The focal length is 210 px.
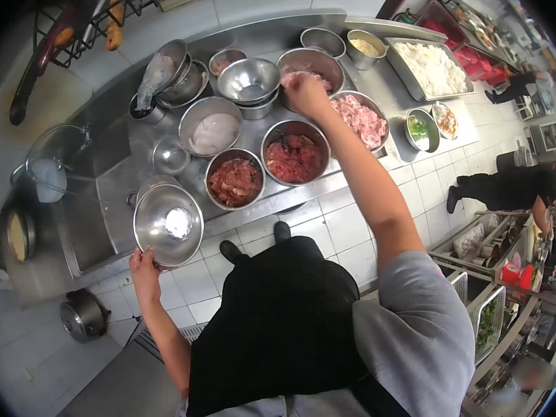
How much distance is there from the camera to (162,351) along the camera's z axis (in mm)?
317

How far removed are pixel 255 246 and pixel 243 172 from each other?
891mm

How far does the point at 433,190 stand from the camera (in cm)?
136.9

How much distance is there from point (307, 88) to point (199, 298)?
1402 mm

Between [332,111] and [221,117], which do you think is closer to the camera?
[332,111]

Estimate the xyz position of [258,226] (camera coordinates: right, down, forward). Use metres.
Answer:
(-0.124, 0.120, 1.389)

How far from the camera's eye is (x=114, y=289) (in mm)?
1204

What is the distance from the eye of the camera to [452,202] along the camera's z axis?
1.321 meters

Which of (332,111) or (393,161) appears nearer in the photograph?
(332,111)

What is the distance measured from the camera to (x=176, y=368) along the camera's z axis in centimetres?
31.2

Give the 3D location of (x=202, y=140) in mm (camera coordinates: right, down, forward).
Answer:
(-226, -207, 588)

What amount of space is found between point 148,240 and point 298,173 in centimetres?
43.0

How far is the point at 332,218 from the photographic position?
4.661 ft

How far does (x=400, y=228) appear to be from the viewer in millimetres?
311

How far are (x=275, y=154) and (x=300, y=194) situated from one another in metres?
0.134

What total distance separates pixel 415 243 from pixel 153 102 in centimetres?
73.8

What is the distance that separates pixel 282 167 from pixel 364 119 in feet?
0.882

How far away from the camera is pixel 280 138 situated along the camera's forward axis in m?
0.597

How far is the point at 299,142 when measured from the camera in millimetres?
602

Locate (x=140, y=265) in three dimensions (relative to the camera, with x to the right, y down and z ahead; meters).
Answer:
(-0.273, 0.111, 0.348)
